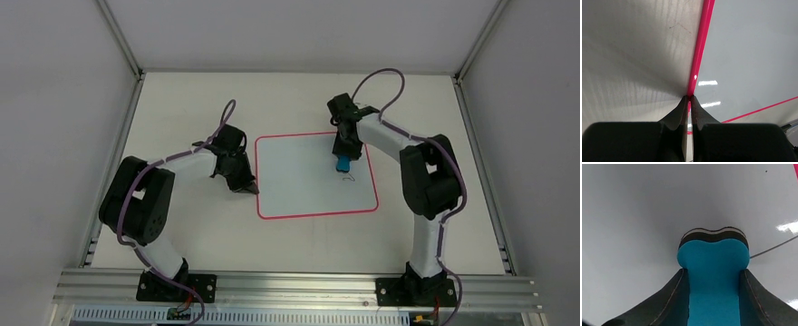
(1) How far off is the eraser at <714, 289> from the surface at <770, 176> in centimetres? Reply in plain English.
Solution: approx 7 centimeters
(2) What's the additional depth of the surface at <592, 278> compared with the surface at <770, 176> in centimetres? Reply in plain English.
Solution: My estimate is 5 centimeters.
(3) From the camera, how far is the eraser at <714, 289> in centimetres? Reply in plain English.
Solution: The camera is 15 centimeters from the eraser at <714, 289>.
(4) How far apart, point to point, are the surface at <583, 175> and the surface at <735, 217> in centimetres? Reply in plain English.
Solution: I get 9 centimeters.
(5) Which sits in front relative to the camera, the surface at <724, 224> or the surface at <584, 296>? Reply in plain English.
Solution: The surface at <724, 224> sits closer.
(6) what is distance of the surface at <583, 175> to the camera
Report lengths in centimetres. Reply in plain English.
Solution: Depth: 15 centimeters.
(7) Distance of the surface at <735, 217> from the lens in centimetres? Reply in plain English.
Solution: It's about 15 centimeters away.
